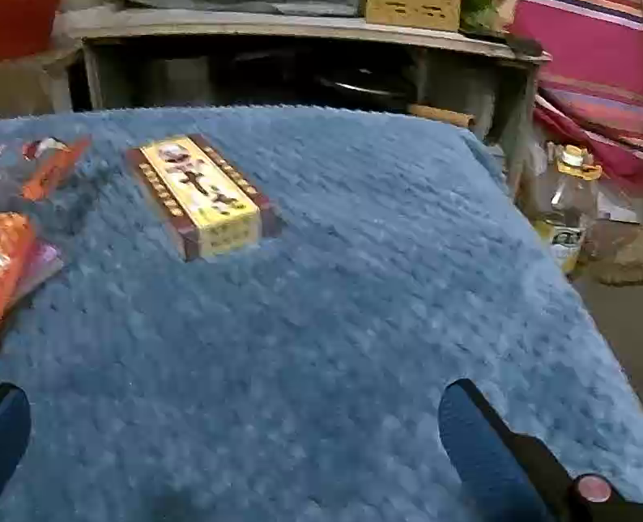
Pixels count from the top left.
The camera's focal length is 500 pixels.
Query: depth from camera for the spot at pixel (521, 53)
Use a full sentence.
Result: The depth of the spot at pixel (521, 53) is 0.656 m.
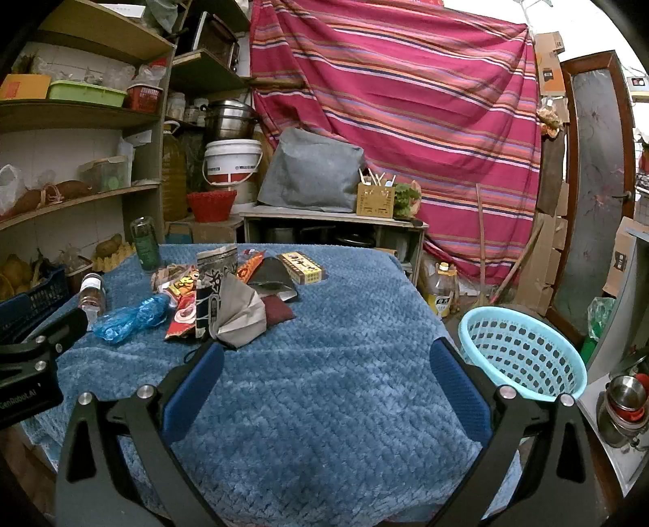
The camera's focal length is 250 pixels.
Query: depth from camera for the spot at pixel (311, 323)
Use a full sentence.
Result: The depth of the spot at pixel (311, 323) is 0.350 m.
